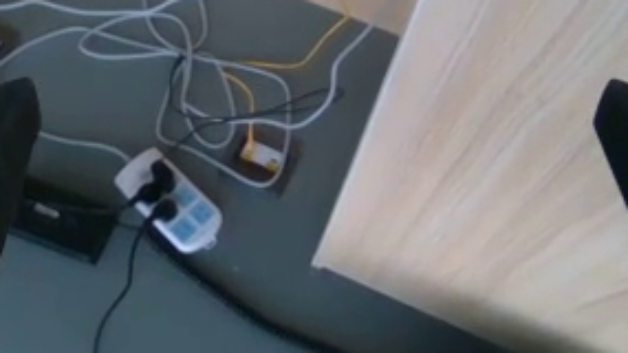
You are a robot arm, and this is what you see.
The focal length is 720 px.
| sensor-to-point 529,327 distance | 866 millimetres |
| distance from camera to point 146,45 | 1068 millimetres |
| estimated 3D distance, the power strip located at 172,199 to point 199,179 | 52 millimetres |
| the power strip located at 172,199 range from camera | 977 millimetres |
